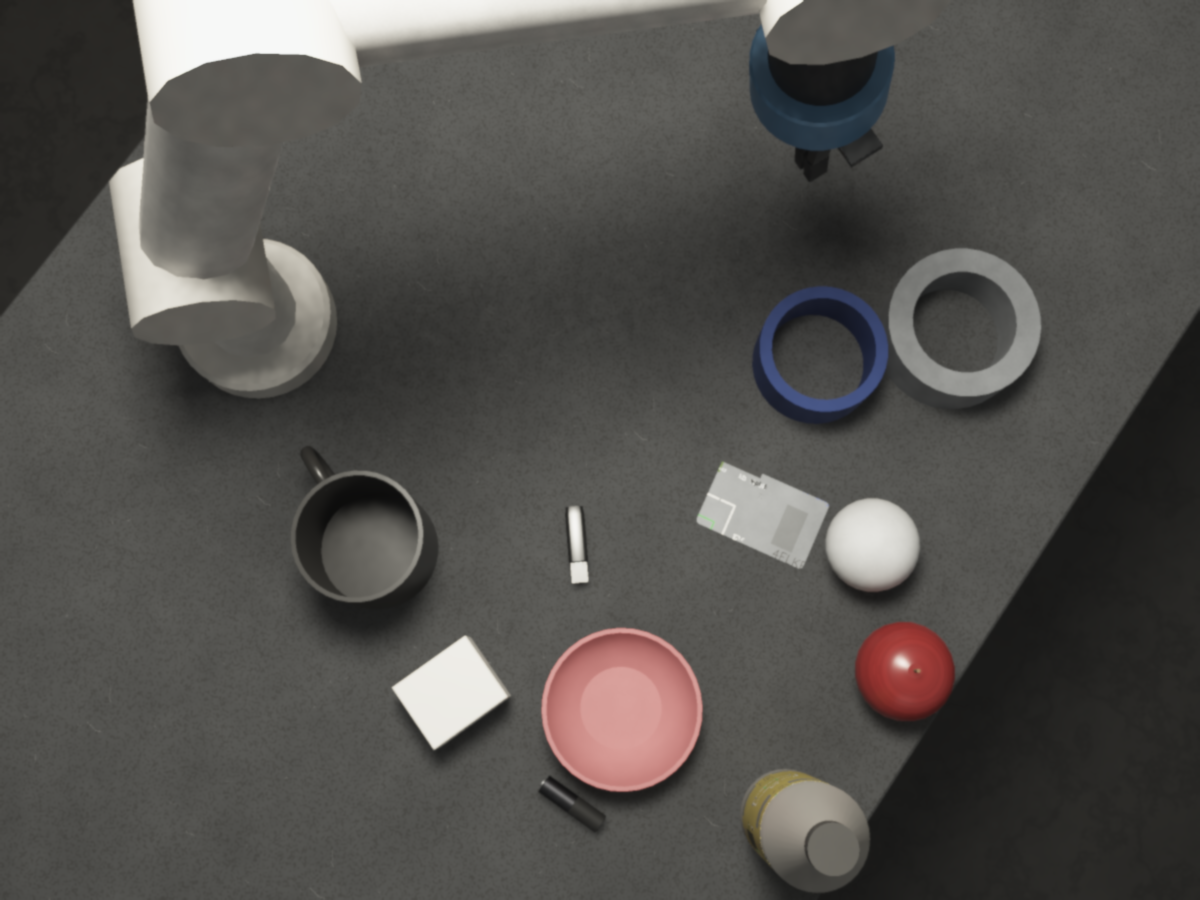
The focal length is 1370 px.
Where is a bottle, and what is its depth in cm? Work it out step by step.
Location: (805, 830)
Edge pixels: (769, 864), (842, 791)
Apparent size = √((842 − 769)² + (864 − 791)²) = 103 px
True size ≈ 6.4 cm
Distance = focal length × true size ÷ apparent size = 1370 × 6.4 ÷ 103 = 85.1 cm
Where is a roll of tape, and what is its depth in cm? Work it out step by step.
Location: (844, 315)
Edge pixels: (769, 404), (868, 305)
Apparent size = √((868 − 769)² + (404 − 305)²) = 140 px
True size ≈ 10.1 cm
Distance = focal length × true size ÷ apparent size = 1370 × 10.1 ÷ 140 = 98.8 cm
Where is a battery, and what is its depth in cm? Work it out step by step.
Location: (572, 803)
Edge pixels: (542, 782), (600, 824)
Apparent size = √((600 − 542)² + (824 − 782)²) = 72 px
True size ≈ 5.1 cm
Distance = focal length × true size ÷ apparent size = 1370 × 5.1 ÷ 72 = 97.0 cm
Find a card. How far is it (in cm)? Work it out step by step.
Location: (762, 513)
Edge pixels: (710, 490), (815, 536)
Apparent size = √((815 − 710)² + (536 − 490)²) = 115 px
True size ≈ 8.5 cm
Distance = focal length × true size ÷ apparent size = 1370 × 8.5 ÷ 115 = 101.3 cm
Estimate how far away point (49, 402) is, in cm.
103.4
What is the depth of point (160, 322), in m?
0.84
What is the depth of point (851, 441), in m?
1.03
